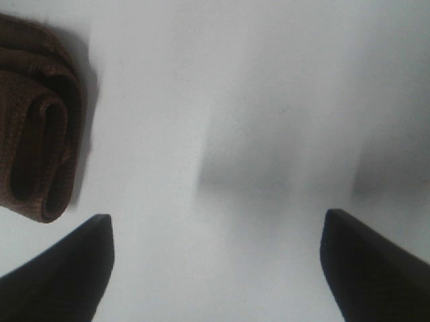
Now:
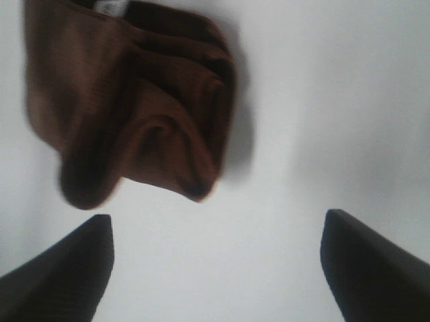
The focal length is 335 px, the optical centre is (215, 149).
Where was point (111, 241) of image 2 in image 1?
on the gripper
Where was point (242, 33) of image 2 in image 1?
[91, 47]
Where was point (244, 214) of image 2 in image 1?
hidden
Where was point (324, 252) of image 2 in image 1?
on the gripper
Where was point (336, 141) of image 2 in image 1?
[194, 161]
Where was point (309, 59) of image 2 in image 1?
[160, 76]
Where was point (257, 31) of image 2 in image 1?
[106, 45]
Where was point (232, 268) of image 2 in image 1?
hidden
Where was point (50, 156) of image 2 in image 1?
out of view
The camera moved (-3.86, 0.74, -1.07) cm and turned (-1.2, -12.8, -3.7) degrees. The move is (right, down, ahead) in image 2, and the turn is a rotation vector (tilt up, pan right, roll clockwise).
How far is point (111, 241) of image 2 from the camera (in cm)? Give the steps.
Same point in image 1: it moves with the camera, so can't triangulate
Depth by eye ~ 11.8 cm
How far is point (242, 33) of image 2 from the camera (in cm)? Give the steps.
Same point in image 1: (91, 47)
Lens distortion: small
With the camera's turn undone = (91, 47) rotated by (1.2, 12.8, 3.7) degrees = (177, 40)
Parallax in x = 177 - 242 = -65 px
Pixels from centre = 177 - 215 = -38 px
Depth = (focal length * move right - pixels from centre * move ahead) / parallax = (335 * (-3.86) - (-38) * (-1.07)) / (-65) = (-1293.1 - 40.66) / (-65) = -1333.76 / (-65) = 20.5 cm
